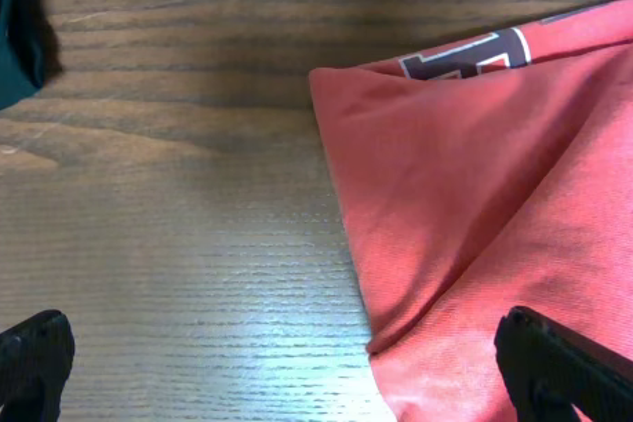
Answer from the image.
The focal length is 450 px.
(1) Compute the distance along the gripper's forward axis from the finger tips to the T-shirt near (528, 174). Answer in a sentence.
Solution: The T-shirt near (528, 174) lies ahead of the gripper tips, along the gripper axis, by 9.6 centimetres.
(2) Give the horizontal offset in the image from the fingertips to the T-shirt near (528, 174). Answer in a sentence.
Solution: The side offset from the fingertips to the T-shirt near (528, 174) works out to 10.2 centimetres to the right.
